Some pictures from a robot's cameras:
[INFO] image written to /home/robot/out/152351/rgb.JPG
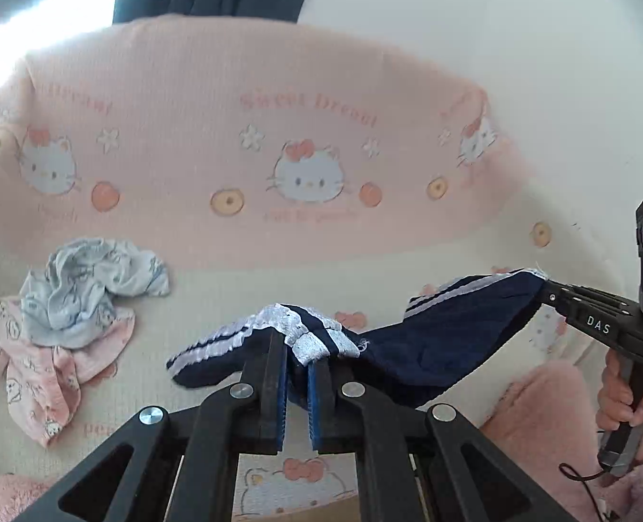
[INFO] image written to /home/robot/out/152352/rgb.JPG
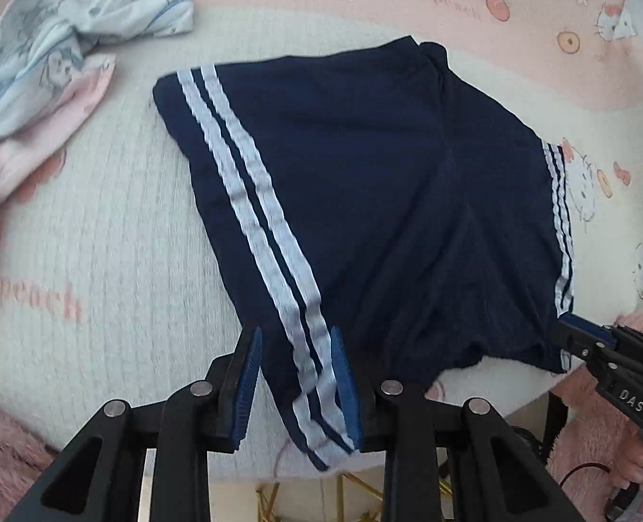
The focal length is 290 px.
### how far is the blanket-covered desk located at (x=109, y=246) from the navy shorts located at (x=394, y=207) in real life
~23.2 centimetres

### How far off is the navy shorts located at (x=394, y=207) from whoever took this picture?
~24.2 centimetres

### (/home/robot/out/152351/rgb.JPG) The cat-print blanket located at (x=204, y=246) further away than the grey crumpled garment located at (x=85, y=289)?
yes

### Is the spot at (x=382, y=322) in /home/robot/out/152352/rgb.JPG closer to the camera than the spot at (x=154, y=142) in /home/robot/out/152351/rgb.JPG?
yes

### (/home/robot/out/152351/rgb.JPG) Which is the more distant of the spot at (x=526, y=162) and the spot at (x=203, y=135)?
the spot at (x=526, y=162)

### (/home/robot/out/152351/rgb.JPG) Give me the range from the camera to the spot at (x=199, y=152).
~57.0 centimetres

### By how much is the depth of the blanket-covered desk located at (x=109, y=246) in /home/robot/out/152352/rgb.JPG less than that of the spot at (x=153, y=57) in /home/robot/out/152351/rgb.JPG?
25.4 centimetres

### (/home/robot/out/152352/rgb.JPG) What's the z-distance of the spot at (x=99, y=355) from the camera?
~16.4 centimetres

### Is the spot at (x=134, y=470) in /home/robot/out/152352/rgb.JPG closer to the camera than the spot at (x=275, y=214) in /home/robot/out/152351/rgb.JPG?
yes

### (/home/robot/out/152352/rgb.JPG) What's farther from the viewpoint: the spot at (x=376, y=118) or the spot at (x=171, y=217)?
the spot at (x=376, y=118)

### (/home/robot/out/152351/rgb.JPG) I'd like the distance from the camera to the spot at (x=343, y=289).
~55.7 centimetres

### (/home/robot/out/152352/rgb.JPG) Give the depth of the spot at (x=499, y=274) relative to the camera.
~26.5 centimetres

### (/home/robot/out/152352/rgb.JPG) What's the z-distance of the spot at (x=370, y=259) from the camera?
~22.6 centimetres

